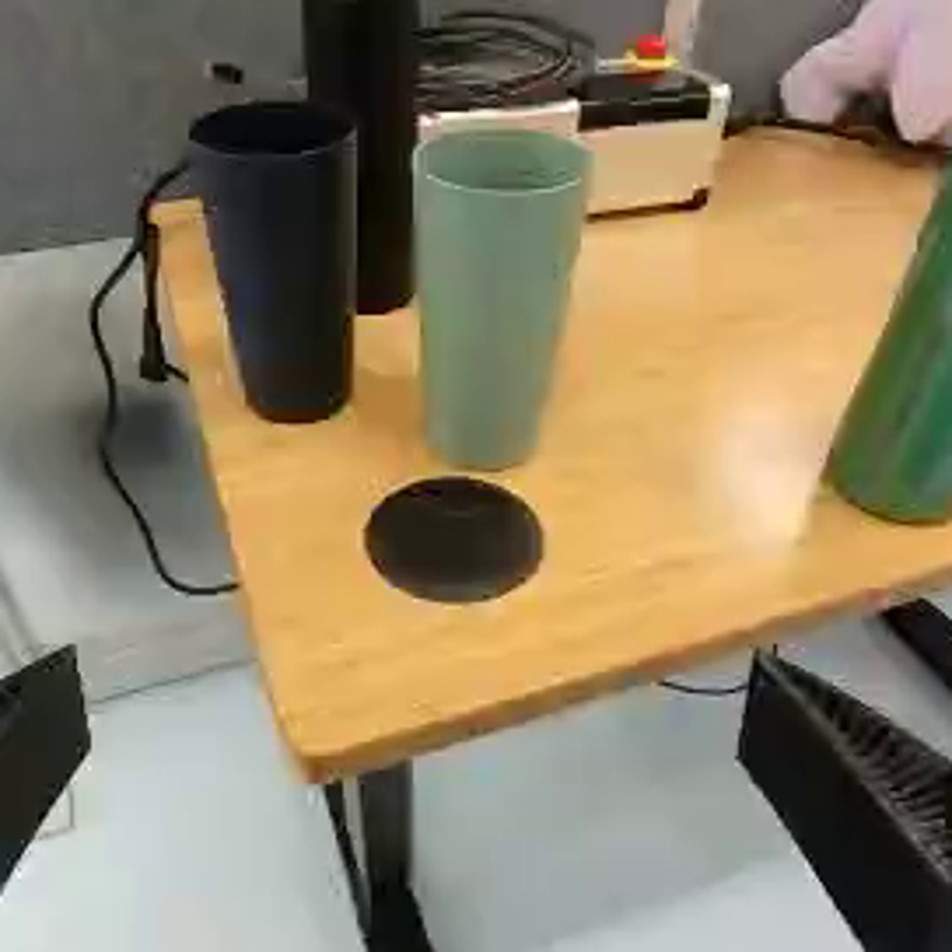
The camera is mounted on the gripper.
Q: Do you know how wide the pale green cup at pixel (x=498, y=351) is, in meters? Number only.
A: 0.075
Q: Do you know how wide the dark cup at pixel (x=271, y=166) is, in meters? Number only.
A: 0.073
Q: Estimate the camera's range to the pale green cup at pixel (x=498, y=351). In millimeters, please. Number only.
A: 425
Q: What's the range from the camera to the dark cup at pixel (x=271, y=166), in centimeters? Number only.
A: 40.2
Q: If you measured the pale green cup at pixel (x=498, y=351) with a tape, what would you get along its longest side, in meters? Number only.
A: 0.181
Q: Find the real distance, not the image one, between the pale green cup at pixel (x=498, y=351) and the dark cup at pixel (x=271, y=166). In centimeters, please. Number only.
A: 14.3
